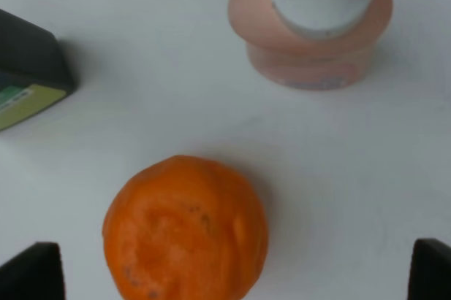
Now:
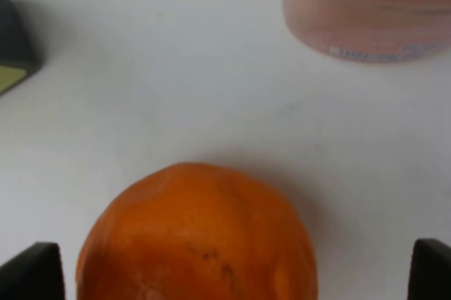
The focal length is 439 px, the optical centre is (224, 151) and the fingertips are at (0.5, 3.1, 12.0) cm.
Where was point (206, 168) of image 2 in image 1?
[194, 158]
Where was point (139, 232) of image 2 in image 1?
[148, 196]
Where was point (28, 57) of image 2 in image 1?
[68, 82]
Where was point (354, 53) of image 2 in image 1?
[294, 84]
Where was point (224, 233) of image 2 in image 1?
[204, 195]
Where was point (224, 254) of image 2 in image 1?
[203, 208]
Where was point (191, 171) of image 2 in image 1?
[184, 159]
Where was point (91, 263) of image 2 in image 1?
[115, 219]
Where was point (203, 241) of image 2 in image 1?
[190, 201]
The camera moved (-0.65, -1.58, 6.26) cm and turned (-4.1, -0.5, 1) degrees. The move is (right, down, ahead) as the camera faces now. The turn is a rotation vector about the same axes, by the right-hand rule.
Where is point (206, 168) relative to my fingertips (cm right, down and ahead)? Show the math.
Match in image 1: (194, 158)
Lens distortion: small
With the camera's turn undone = (194, 158) rotated by (4.1, 0.5, -1) degrees = (198, 127)
Shift in y = 127 - 168 = -41 px
Pixels from centre = 127 - 151 = -24 px
Depth = (focal length * move down - pixels from centre * move ahead) / shift = (439 * (-1.58) - (-24) * 6.26) / (-41) = (-693.62 - (-150.24)) / (-41) = -543.38 / (-41) = 13.3 cm
Right of the camera = (x - centre x) * depth / focal length = (206 - 224) * 13.3 / 439 = -0.5 cm
Down from the camera = (y - centre y) * depth / focal length = (168 - 151) * 13.3 / 439 = 0.5 cm
From the fingertips = (right, down, depth) - fingertips = (-0.5, 0.5, 13.3) - (0.5, 3.1, 12.0) = (-1.0, -2.6, 1.3) cm
Between the fingers? no
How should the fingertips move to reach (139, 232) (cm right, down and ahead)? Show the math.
Match in image 1: (148, 196)
Lens distortion: small
With the camera's turn undone = (148, 196) rotated by (4.1, 0.5, -1) degrees = (153, 166)
Shift in y = 166 - 232 = -66 px
Pixels from centre = 166 - 151 = 15 px
Depth = (focal length * move down - pixels from centre * move ahead) / shift = (439 * (-1.58) - 15 * 6.26) / (-66) = (-693.62 - 93.9) / (-66) = -787.52 / (-66) = 11.9 cm
Right of the camera = (x - centre x) * depth / focal length = (139 - 224) * 11.9 / 439 = -2.3 cm
Down from the camera = (y - centre y) * depth / focal length = (232 - 151) * 11.9 / 439 = 2.2 cm
From the fingertips = (right, down, depth) - fingertips = (-2.3, 2.2, 11.9) - (0.5, 3.1, 12.0) = (-2.8, -0.9, -0.1) cm
Between the fingers? maybe
